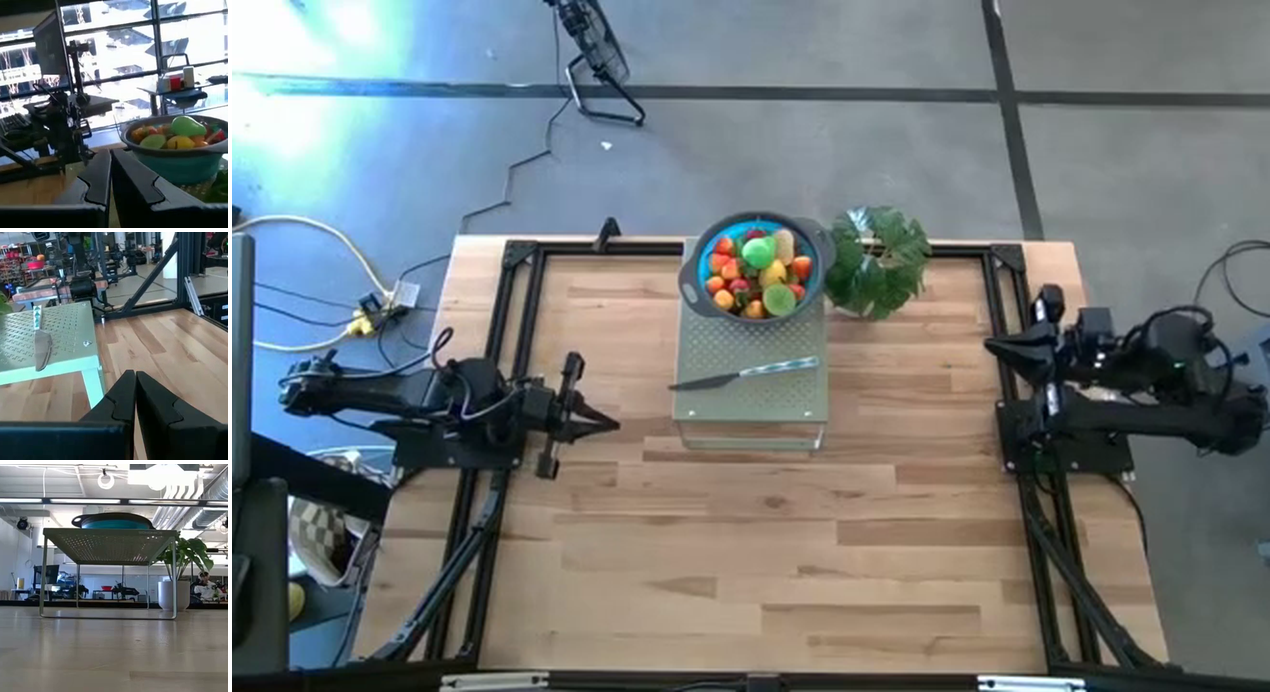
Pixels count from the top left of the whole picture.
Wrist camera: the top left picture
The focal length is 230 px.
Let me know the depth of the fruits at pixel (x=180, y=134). 431 millimetres
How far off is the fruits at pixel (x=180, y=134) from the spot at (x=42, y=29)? 1177 millimetres
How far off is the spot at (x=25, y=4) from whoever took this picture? 3188 millimetres
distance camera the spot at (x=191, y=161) 358 millimetres
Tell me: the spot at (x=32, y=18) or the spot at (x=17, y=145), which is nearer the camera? The spot at (x=17, y=145)
